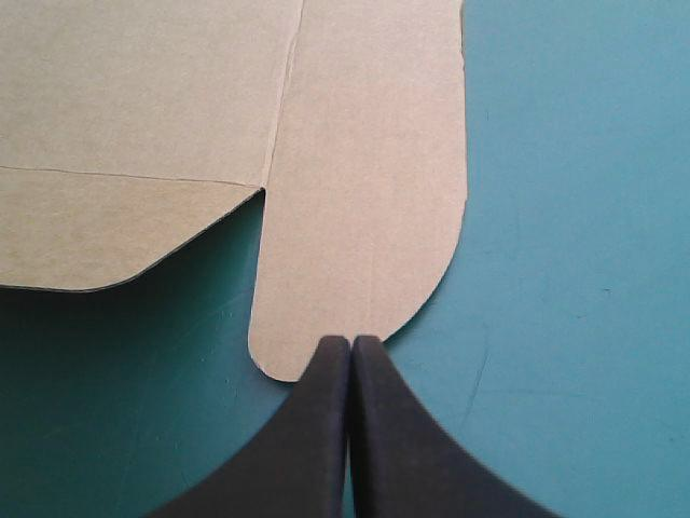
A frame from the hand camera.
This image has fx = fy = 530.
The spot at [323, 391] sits 9.2 centimeters from the camera.
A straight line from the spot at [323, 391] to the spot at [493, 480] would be 3.3 centimeters long.
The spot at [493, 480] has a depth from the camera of 6.8 centimeters.
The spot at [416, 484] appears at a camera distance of 6.6 centimeters.
